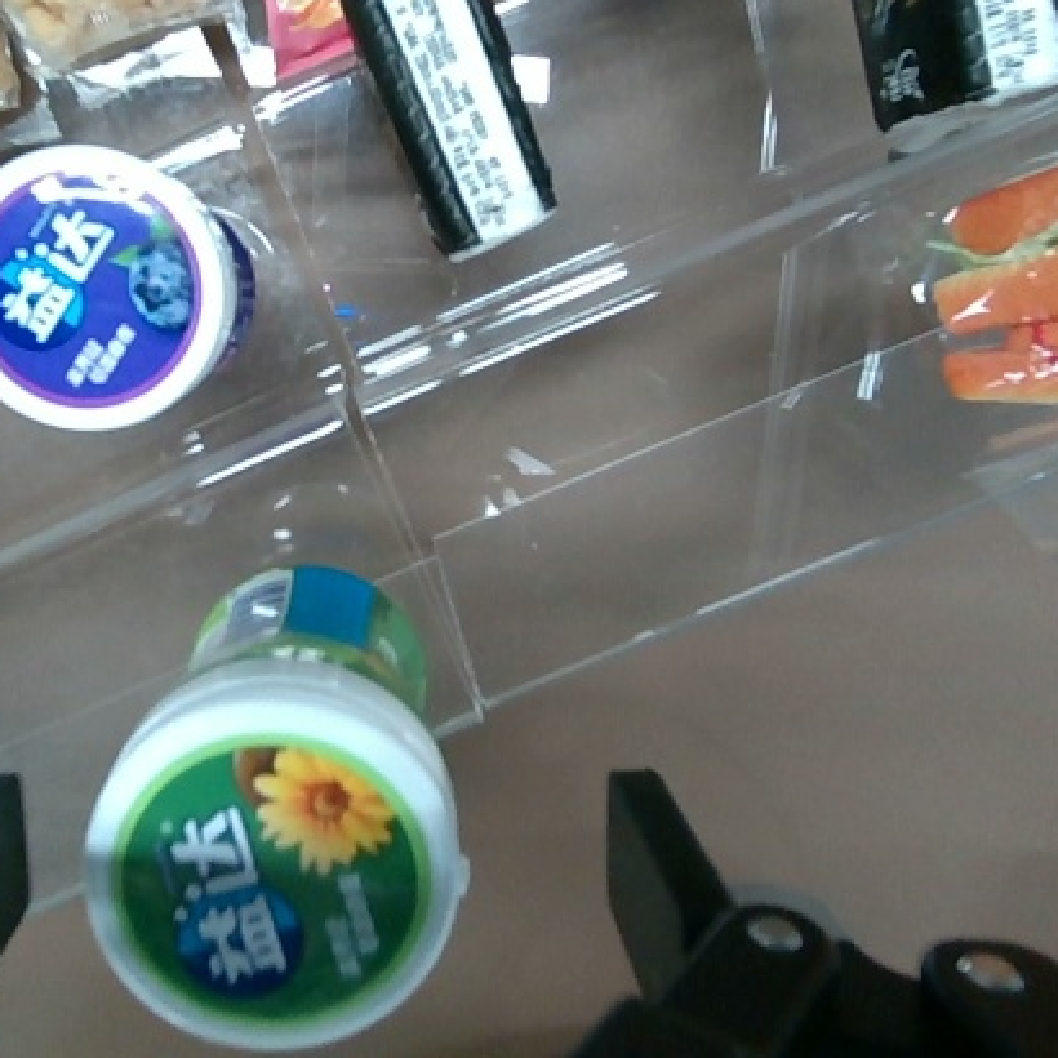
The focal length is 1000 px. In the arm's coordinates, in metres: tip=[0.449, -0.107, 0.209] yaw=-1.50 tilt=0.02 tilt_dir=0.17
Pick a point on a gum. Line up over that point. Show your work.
Gum: at (277, 850)
Spot straight below the gripper: (325, 781)
Error right in the image ~ -0.006 m
Error up in the image ~ -0.003 m
Image right, in the arm's axes = (cos(yaw), sin(yaw)) = (cos(-1.50), sin(-1.50)) = (0.071, -0.997)
Image up, in the arm's axes = (-sin(yaw), cos(yaw)) = (0.997, 0.071)
Move = error right * image right + error up * image up = -0.006 * (0.071, -0.997) + (-0.003) * (0.997, 0.071) = (-0.003, 0.006) m
Target = tip + move = (0.449, -0.107) + (-0.003, 0.006) = (0.446, -0.101) m
Distance to move = sqrt((-0.003)**2 + 0.006**2) = 0.007 m
Lined up before the move (within 0.02 m)? 0.007 < 0.02, so yes
